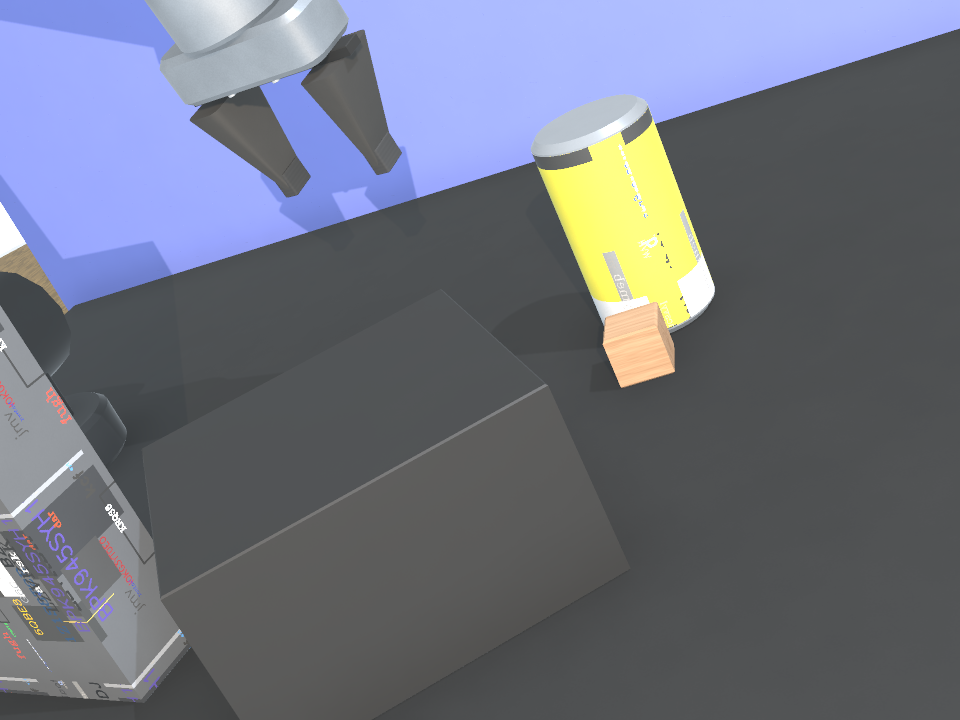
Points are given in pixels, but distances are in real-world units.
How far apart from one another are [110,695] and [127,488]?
0.24 m

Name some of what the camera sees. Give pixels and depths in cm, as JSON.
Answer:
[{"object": "box", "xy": [373, 519], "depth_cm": 45.5}]

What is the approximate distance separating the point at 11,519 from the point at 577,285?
0.39 m

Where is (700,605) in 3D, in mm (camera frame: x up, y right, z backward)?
(-94, 84, -461)

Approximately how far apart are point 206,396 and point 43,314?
0.13 metres

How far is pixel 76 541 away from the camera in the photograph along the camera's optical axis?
539 millimetres

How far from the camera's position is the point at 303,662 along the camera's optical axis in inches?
18.27

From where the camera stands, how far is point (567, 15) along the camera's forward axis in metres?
0.97

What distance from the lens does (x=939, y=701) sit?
377mm

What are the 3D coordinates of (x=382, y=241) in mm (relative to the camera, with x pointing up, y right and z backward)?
(101, -83, -1025)

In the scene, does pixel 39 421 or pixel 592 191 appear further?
pixel 592 191

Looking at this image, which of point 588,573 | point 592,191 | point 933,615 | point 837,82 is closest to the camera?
point 933,615

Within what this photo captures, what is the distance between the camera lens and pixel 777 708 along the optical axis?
0.40 m

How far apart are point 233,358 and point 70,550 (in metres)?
0.40

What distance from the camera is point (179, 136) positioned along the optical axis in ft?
3.70

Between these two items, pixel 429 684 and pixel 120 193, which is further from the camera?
pixel 120 193

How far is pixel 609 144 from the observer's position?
0.61 meters

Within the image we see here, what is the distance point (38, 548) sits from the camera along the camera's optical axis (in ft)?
1.72
